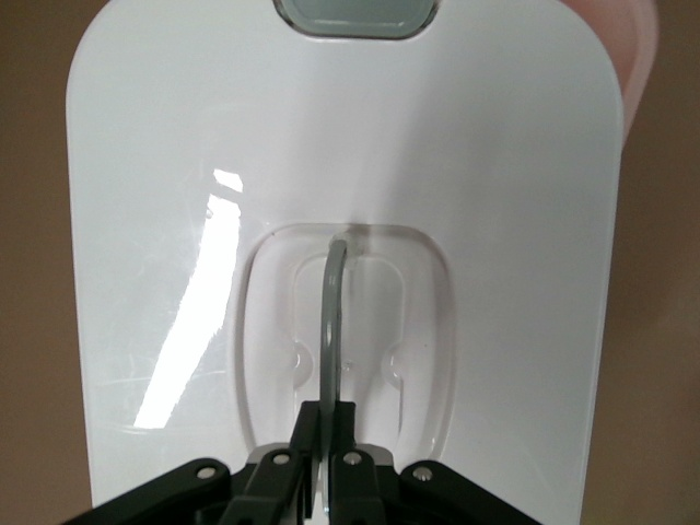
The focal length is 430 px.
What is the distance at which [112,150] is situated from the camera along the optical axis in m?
0.17

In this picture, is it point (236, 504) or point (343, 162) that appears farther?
point (343, 162)

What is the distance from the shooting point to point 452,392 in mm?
202

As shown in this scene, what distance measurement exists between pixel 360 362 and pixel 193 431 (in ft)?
0.28

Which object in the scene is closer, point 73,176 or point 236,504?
point 236,504

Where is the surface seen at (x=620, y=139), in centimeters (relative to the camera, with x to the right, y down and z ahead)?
(12.1, -5.8, 19.0)

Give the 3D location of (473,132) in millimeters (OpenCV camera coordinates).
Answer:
(53, -59, 186)

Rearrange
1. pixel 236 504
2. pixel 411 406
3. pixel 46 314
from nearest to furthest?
pixel 236 504 → pixel 411 406 → pixel 46 314

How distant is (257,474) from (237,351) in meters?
0.09

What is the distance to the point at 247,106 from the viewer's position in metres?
0.18

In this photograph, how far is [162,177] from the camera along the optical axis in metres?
0.18

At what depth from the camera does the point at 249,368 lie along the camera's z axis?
0.20 metres

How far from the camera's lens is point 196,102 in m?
0.18

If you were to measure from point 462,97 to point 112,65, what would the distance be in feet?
0.48

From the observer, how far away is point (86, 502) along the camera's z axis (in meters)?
0.43

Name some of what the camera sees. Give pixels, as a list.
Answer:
- clear recessed handle (330, 317)

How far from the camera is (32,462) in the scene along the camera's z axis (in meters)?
0.42

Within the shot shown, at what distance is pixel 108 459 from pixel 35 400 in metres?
0.28
